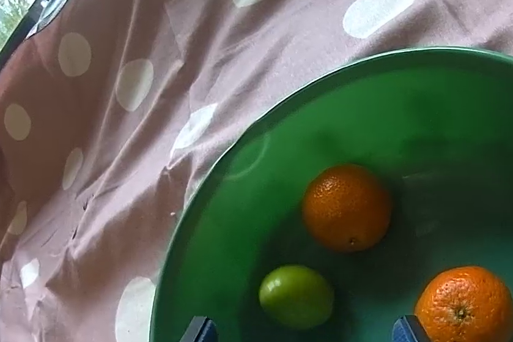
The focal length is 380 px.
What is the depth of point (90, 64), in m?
0.47
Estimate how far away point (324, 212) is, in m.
0.18
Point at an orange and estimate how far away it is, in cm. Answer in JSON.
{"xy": [463, 310], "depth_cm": 13.2}
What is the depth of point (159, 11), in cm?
40.9
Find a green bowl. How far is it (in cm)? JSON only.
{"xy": [508, 172], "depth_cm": 16.2}
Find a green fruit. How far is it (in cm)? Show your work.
Pixel: (294, 293)
Endpoints: (258, 297), (333, 297)
Span in pixels = 333 - 258 = 75 px
Physical span: about 3.8 cm
Depth = focal length * physical span / span in pixels = 380 * 3.8 / 75 = 19.3 cm
